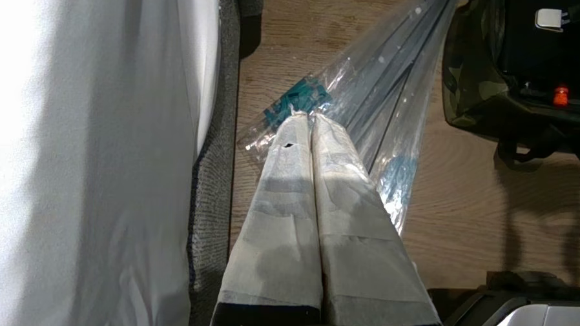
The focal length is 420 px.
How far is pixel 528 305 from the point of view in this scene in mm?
415

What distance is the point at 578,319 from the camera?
0.411 meters

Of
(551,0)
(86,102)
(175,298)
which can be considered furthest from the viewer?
(551,0)

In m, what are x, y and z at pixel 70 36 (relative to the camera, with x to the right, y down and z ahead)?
(-0.077, -0.045, 0.142)

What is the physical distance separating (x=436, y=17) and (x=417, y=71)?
101 millimetres

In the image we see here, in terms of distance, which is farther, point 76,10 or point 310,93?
point 310,93

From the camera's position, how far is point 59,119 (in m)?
0.137

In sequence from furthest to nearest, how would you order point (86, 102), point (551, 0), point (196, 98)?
point (551, 0) → point (196, 98) → point (86, 102)

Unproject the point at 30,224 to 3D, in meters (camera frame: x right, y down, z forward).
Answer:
(-0.080, 0.019, 0.125)

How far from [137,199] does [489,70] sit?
52.8cm

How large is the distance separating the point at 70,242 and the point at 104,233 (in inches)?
0.97

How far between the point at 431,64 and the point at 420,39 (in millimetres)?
46

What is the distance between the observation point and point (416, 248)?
0.675 meters

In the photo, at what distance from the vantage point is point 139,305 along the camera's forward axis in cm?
20.7

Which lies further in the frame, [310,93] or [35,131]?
[310,93]

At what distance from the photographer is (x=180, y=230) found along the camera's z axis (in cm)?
28.3

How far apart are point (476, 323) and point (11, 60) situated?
1.493ft

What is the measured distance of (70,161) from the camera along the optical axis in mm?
141

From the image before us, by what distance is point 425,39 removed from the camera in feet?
2.280

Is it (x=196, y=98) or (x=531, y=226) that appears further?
(x=531, y=226)

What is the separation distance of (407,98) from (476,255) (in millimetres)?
269

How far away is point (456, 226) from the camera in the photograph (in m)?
0.677

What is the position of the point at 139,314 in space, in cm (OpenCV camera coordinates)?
(-7.5, 7.6, 20.7)
